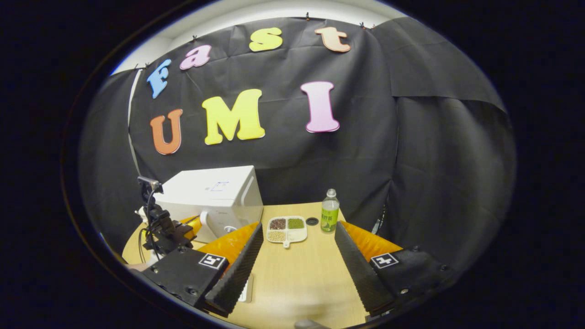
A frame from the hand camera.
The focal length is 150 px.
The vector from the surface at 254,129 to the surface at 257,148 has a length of 120 millimeters.
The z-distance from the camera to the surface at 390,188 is 802 millimeters.
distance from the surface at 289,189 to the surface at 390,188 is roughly 659 millimeters
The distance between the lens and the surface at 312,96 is 659 millimeters.
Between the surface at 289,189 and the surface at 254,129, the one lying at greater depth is the surface at 289,189.
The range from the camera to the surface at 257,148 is 748 millimeters.
